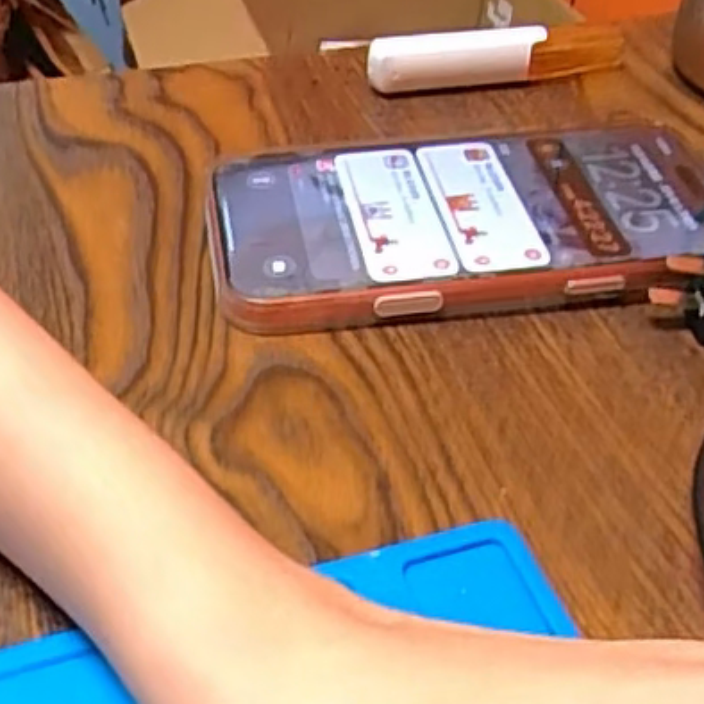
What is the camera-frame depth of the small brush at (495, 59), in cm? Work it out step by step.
Opposite edges: (366, 67), (622, 46)
True size across the line of sight ≈ 10.1 cm
Size in the image = √((622 − 366)² + (67 − 46)²) = 257 px
Focal length ≈ 1010 px
Distance from the camera = focal length × true size / size in the image = 1010 × 10.1 / 257 = 39.7 cm
